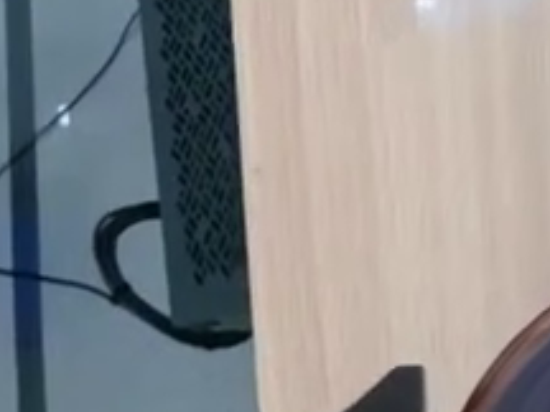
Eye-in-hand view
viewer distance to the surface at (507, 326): 8.3 in.
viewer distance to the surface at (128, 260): 55.7 in.
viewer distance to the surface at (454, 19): 9.3 in.
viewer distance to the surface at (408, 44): 9.5 in.
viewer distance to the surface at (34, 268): 68.6 in.
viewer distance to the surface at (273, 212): 10.0 in.
